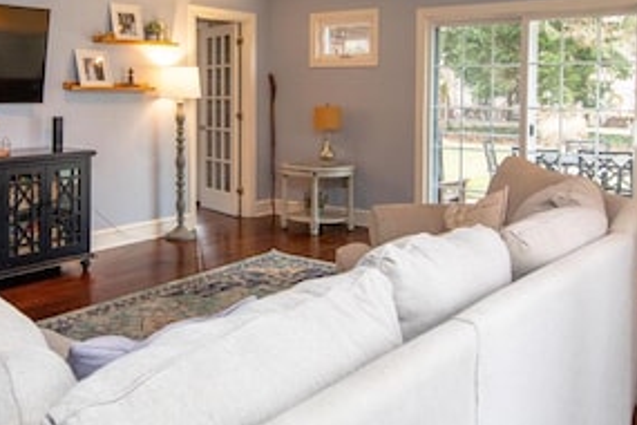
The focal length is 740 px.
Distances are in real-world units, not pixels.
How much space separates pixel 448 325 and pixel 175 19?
16.9 feet

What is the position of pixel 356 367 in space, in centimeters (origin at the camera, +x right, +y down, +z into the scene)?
(6, 28, 143)

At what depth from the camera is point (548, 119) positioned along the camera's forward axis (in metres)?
6.04

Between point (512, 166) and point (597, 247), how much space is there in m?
1.70

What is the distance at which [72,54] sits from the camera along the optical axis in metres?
5.33

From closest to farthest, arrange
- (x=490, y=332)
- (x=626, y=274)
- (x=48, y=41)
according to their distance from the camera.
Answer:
(x=490, y=332)
(x=626, y=274)
(x=48, y=41)

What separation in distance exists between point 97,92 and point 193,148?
3.73 ft

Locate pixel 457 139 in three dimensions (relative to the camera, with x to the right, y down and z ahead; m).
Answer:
(1.17, -0.65, 6.56)

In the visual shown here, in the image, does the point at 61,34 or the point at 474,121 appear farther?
the point at 474,121

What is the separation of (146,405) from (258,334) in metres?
0.29

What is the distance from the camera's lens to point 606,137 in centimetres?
581

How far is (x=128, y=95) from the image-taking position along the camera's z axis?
5857 mm

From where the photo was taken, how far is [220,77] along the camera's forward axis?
7429 millimetres

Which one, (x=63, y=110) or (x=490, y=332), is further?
(x=63, y=110)

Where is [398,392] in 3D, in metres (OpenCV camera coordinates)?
(0.13, 0.29, 1.31)

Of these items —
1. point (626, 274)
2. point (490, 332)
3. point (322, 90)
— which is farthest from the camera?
point (322, 90)

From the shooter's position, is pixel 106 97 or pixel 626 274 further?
pixel 106 97

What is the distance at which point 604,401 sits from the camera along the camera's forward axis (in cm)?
251

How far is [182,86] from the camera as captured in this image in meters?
5.87

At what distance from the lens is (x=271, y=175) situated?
752 centimetres

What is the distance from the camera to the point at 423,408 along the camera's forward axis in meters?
1.39

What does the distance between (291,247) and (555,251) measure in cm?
379

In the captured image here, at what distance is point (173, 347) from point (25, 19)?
14.3ft
